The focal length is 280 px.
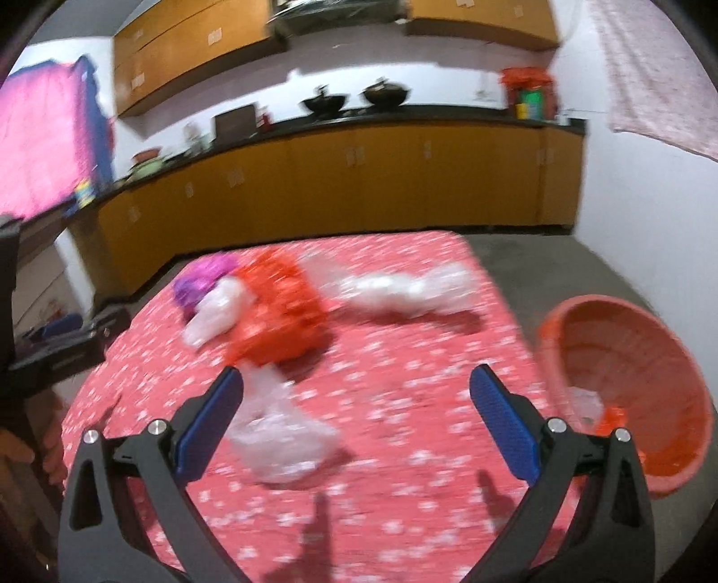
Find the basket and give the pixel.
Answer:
(628, 390)

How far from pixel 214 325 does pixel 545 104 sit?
2.27 meters

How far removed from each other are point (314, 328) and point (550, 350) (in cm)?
22.6

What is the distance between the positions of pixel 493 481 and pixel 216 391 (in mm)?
174

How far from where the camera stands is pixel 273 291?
10.91 inches

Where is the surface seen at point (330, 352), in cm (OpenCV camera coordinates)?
(-2.6, 5.8, 26.2)

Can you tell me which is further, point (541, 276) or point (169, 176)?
point (169, 176)

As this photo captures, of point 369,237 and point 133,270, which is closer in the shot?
point 369,237

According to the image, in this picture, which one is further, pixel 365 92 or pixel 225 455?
pixel 365 92

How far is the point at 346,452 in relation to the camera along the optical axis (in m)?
0.17

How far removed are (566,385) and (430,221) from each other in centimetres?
155.6

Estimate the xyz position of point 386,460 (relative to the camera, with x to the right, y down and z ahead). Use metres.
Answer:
(0.020, 0.115, 0.164)

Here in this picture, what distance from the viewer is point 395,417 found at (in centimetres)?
19.4

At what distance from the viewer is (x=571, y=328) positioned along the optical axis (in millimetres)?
275

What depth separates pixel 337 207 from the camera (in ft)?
5.32

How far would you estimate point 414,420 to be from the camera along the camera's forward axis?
18.9 centimetres

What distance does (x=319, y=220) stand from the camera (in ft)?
5.49

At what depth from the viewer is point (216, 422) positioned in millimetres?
78
